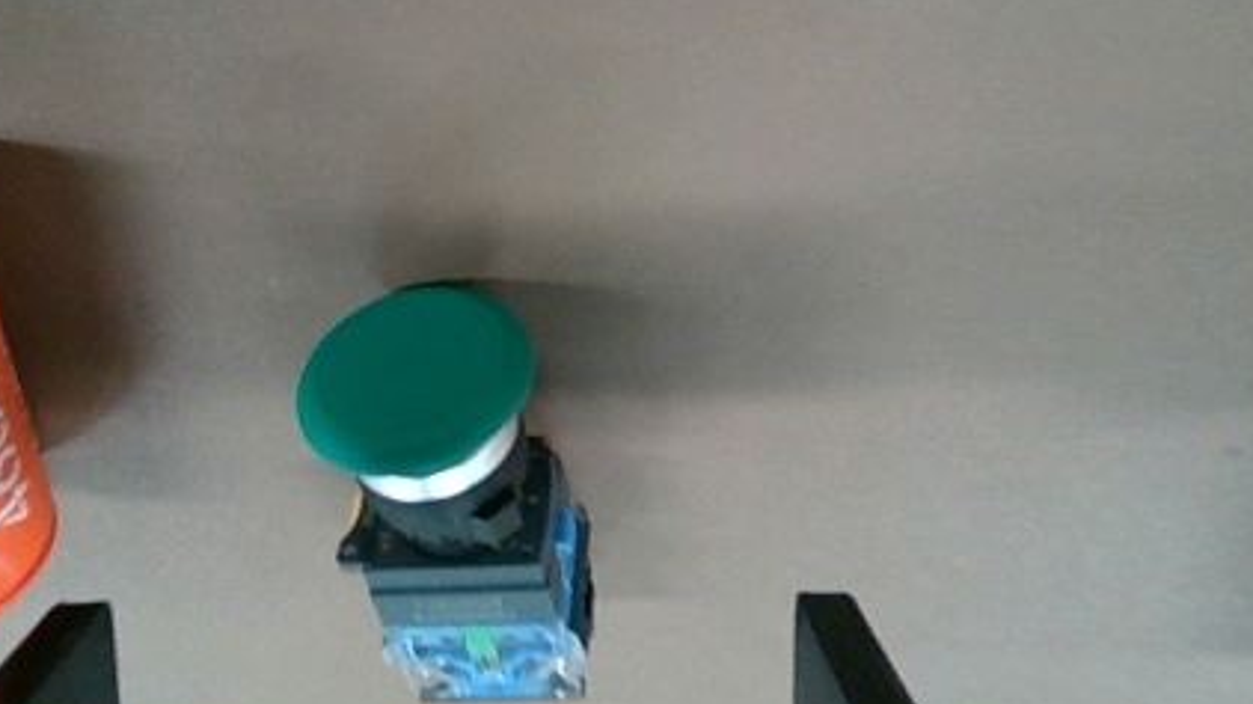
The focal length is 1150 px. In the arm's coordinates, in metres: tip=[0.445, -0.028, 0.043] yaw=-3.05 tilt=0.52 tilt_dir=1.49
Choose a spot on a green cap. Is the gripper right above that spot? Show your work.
Green cap: pixel (417, 381)
Going straight down, the gripper lands at: (485, 480)
Offset right in the picture ≈ -0.012 m
Offset up in the picture ≈ 0.015 m
Picture right, in the arm's axes = (cos(yaw), sin(yaw)) = (cos(-3.05), sin(-3.05)) = (-0.996, -0.091)
Picture up, in the arm's axes = (-sin(yaw), cos(yaw)) = (0.091, -0.996)
Move = offset right * picture right + offset up * picture up = -0.012 * (-0.996, -0.091) + 0.015 * (0.091, -0.996) = (0.013, -0.014) m
Goal = tip + move = (0.445, -0.028) + (0.013, -0.014) = (0.458, -0.042) m
Length of the move = sqrt(0.013^2 + (-0.014)^2) = 0.019 m
Lined up (within 0.02 m)? 0.019 < 0.02, so yes
